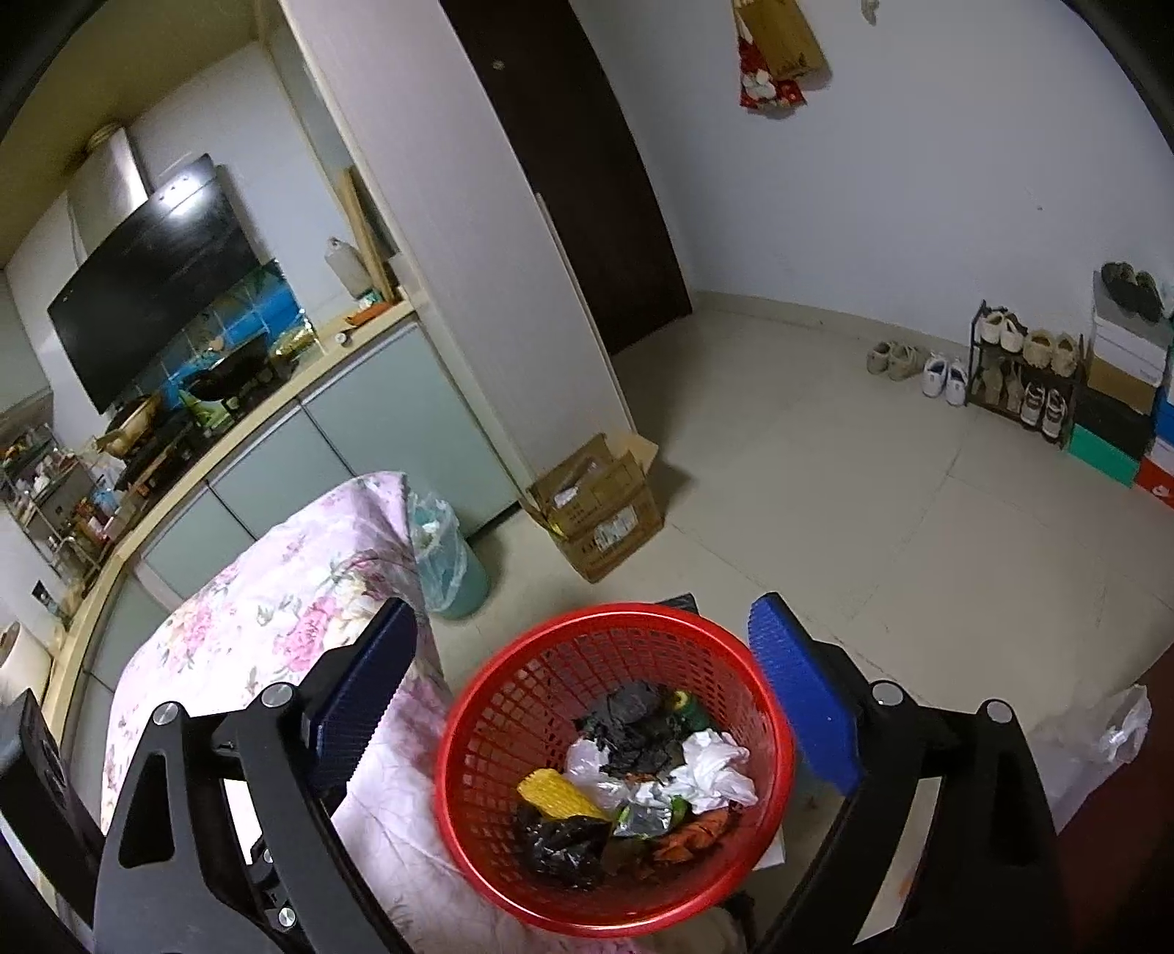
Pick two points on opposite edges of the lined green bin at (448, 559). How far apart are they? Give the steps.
True span ≈ 35.3 cm
Opposite edges: (435, 492), (462, 618)
Span in the image = √((462 - 435)² + (618 - 492)²) = 129 px
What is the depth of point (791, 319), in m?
1.776
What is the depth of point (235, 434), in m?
0.913
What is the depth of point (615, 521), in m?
1.103
